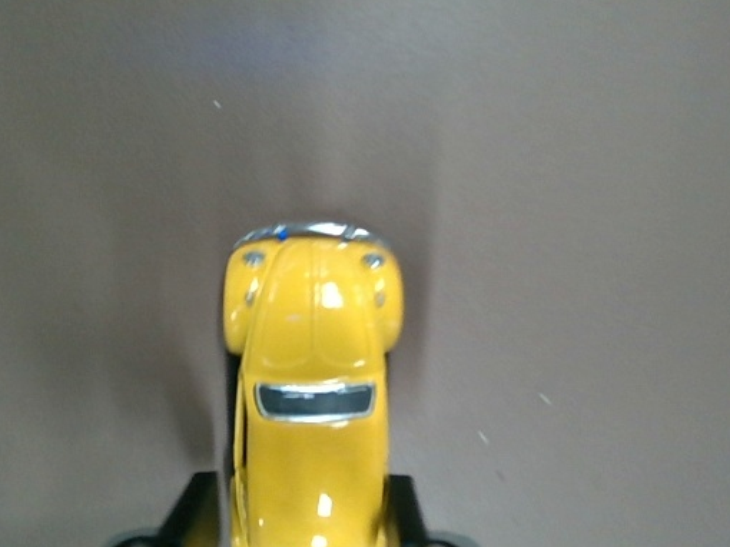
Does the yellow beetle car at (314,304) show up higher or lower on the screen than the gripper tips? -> The yellow beetle car at (314,304) is higher in the image.
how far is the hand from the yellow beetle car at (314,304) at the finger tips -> About 68 mm straight-line.
